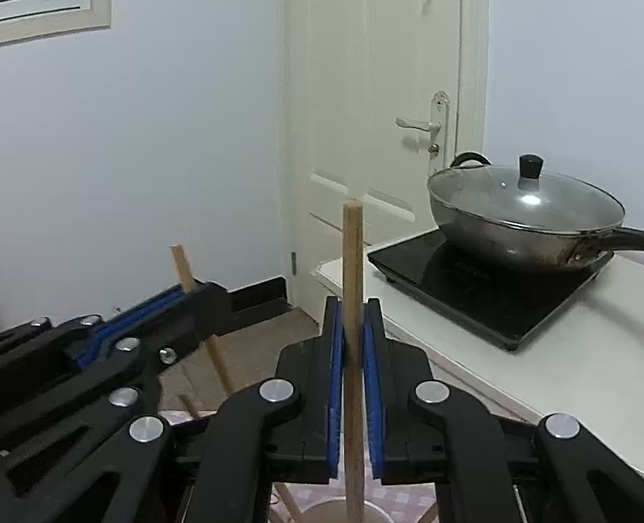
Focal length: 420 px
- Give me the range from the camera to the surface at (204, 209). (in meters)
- The surface at (204, 209) lies at roughly 1.65 meters from the camera.
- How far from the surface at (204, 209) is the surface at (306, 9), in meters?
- Straight-line distance, the surface at (306, 9) to the surface at (204, 209): 0.88 meters.
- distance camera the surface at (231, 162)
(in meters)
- Relative to the camera, the surface at (231, 162) sits at a depth of 1.63 meters.
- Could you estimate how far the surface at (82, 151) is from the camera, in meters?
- The surface at (82, 151) lies at roughly 1.30 meters from the camera.
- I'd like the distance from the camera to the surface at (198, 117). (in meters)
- The surface at (198, 117) has a depth from the camera of 1.49 meters.
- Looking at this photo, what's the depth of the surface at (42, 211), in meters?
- The range from the camera to the surface at (42, 211) is 1.30 meters.
